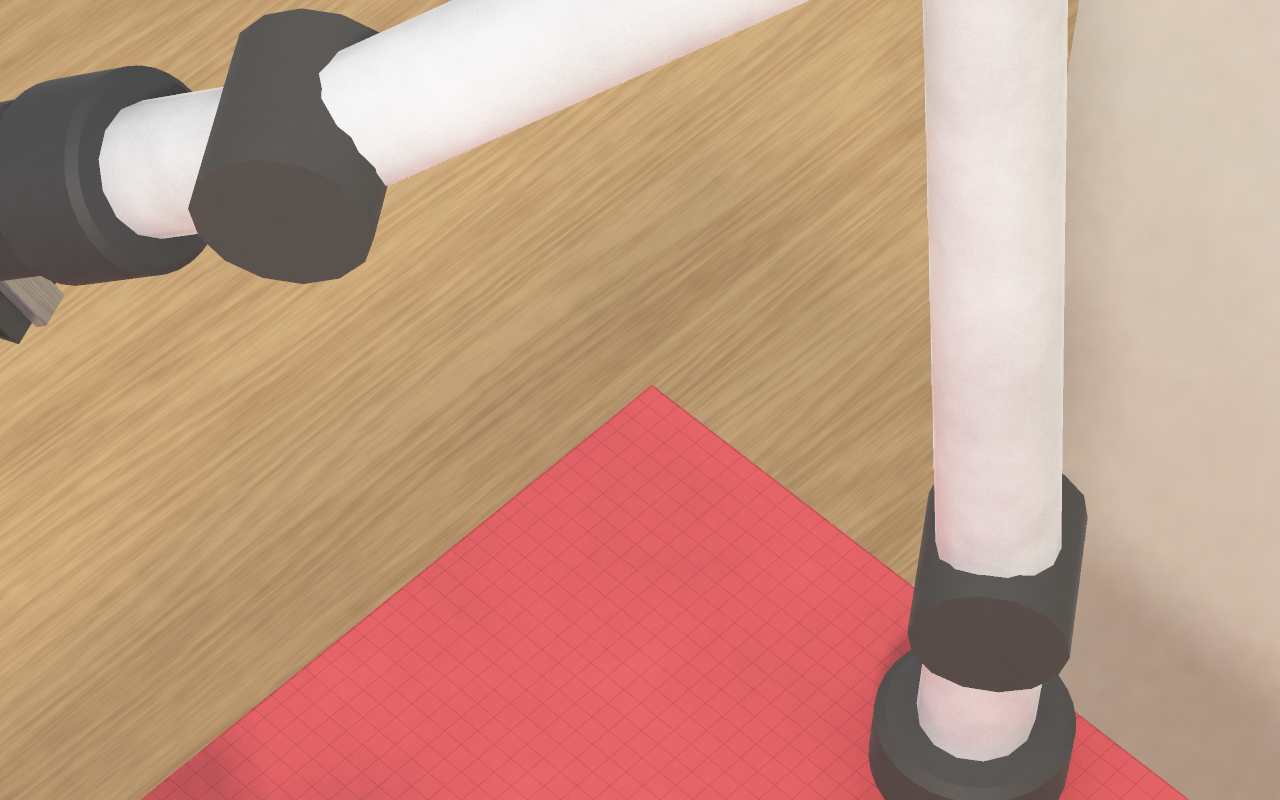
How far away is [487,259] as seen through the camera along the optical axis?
281.5 cm

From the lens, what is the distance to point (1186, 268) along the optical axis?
6.588 feet

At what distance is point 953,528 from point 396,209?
1298mm

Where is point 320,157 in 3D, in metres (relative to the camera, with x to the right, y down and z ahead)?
(-0.095, -0.072, 1.366)

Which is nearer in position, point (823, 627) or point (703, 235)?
point (823, 627)

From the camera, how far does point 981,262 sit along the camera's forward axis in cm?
145.6

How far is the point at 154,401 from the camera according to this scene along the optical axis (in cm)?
274.0

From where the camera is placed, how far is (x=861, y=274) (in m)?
2.818

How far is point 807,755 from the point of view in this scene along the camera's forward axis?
5.637 ft

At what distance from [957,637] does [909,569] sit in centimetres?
108.1

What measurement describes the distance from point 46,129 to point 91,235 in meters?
0.037

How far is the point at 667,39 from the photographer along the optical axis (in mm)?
1354

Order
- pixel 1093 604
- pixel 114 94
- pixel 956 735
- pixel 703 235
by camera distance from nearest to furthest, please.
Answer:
pixel 114 94, pixel 956 735, pixel 1093 604, pixel 703 235

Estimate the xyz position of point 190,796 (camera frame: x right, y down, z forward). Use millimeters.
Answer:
(-167, 147, 1698)

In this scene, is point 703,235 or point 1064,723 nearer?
point 1064,723

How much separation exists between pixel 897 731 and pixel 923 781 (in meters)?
0.022

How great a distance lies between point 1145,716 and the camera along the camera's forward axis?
2.254 metres

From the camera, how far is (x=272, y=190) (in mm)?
1372

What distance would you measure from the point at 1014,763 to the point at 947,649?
0.285ft

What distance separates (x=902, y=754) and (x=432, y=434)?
108.1 cm

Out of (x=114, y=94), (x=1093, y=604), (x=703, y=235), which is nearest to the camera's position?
(x=114, y=94)

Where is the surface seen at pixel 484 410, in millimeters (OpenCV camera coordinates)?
(-93, 6, 2744)
